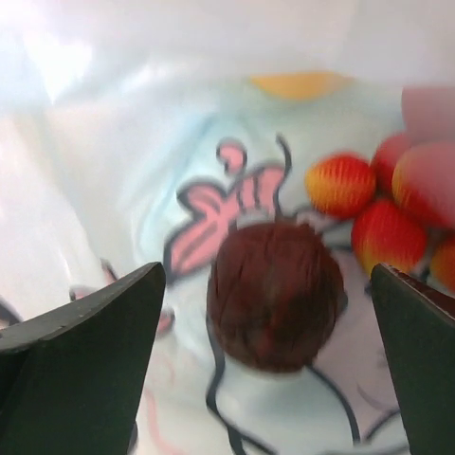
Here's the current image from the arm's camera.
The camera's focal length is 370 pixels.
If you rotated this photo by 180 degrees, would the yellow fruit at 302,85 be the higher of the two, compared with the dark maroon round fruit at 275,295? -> No.
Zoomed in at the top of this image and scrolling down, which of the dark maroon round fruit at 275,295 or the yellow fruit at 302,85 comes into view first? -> The yellow fruit.
